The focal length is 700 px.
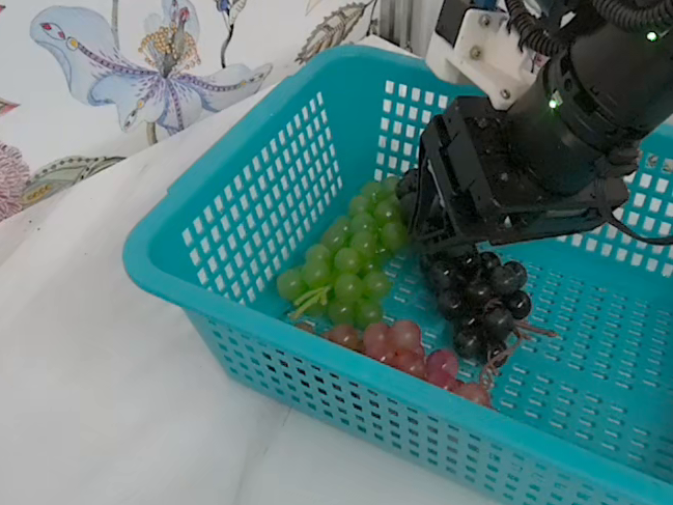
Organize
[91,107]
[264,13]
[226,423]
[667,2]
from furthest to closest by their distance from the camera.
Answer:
1. [264,13]
2. [91,107]
3. [226,423]
4. [667,2]

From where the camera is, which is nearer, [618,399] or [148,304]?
[618,399]

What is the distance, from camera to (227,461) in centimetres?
39.8

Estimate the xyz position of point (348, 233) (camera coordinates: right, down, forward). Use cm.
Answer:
(0.9, -1.3, 48.3)

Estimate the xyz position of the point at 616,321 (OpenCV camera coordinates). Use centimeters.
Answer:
(18.9, 4.3, 46.4)

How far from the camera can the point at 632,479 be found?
272 mm

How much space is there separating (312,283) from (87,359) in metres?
0.148

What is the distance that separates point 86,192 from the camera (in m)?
0.567

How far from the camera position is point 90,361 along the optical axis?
450 mm

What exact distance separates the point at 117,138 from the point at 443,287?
322 mm

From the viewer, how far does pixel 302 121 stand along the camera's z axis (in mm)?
475

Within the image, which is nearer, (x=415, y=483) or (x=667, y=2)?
(x=667, y=2)

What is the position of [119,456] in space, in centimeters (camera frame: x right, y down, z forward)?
(-12.1, 10.7, 40.2)

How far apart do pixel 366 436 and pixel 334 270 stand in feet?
0.367

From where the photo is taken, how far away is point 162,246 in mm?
373

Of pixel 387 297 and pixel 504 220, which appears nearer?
pixel 504 220

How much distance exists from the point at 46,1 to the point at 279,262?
0.795 ft

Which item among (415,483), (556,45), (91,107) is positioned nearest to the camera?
(556,45)

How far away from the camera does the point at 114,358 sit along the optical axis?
0.451 meters

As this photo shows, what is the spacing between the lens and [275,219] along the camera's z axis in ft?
1.530

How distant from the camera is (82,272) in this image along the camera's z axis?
0.505 m

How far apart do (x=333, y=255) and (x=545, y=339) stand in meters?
0.149

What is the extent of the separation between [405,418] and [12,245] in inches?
13.20
